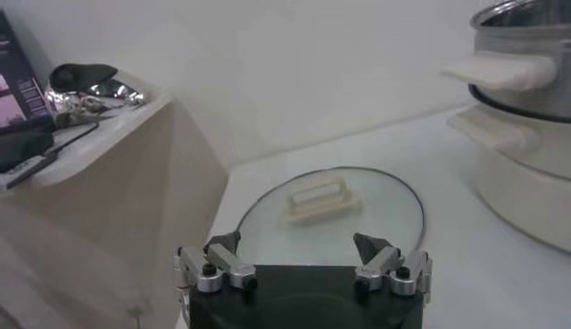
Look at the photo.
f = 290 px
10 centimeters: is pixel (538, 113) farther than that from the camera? Yep.
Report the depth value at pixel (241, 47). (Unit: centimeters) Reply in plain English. The estimated depth of pixel (241, 47) from the camera is 58.1 centimeters.
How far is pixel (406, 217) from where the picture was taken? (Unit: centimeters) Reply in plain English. Measured from the camera, pixel (406, 217) is 40.3 centimeters away.
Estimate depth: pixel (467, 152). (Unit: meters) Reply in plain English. Along the camera's viewing axis, pixel (467, 152) is 0.483 meters out.
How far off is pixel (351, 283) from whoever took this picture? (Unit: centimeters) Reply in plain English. Along the camera's viewing axis, pixel (351, 283) is 14.7 centimeters out.
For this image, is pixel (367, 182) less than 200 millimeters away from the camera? Nope.
